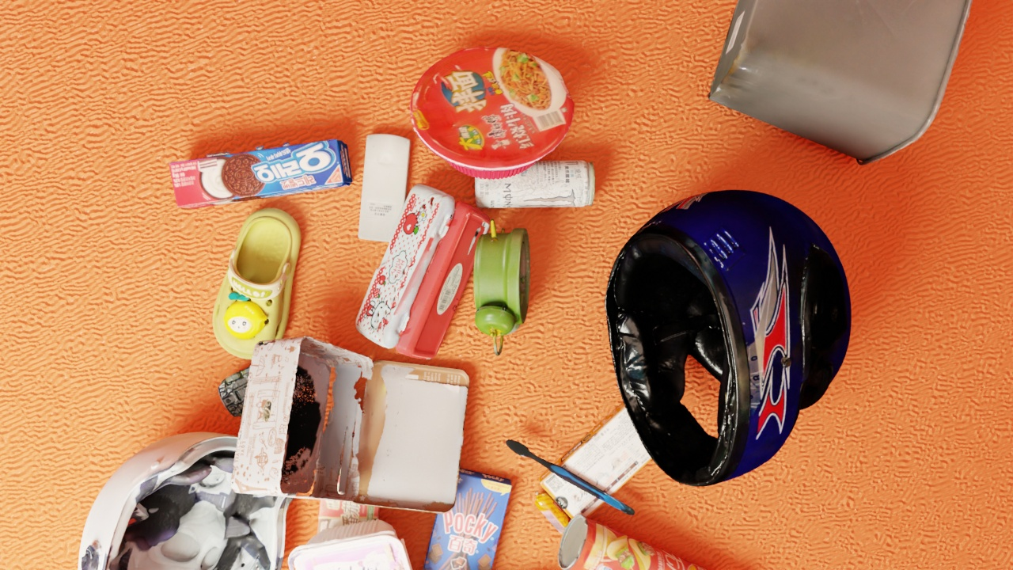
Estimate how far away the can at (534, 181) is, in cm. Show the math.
Edges: (474, 184), (594, 184)
Physical span parallel to the image plane ≈ 15.0 cm
Apparent span = 594 - 474 = 120 px
Focal length ≈ 730 px
Distance from the camera = focal length · physical span / apparent span = 730 · 15.0 / 120 = 91.2 cm
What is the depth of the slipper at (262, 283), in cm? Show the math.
Edges: (283, 211), (236, 356)
Physical span parallel to the image plane ≈ 18.6 cm
Apparent span = √((283 - 236)² + (356 - 211)²) = 152 px
Distance from the camera = focal length · physical span / apparent span = 730 · 18.6 / 152 = 89.3 cm
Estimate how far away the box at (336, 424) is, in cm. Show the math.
Edges: (241, 413), (463, 436)
Physical span parallel to the image plane ≈ 26.5 cm
Apparent span = √((463 - 241)² + (436 - 413)²) = 223 px
Distance from the camera = focal length · physical span / apparent span = 730 · 26.5 / 223 = 86.7 cm
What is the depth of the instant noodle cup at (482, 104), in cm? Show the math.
Edges: (410, 113), (573, 113)
Physical span parallel to the image plane ≈ 19.5 cm
Apparent span = 573 - 410 = 163 px
Distance from the camera = focal length · physical span / apparent span = 730 · 19.5 / 163 = 87.3 cm
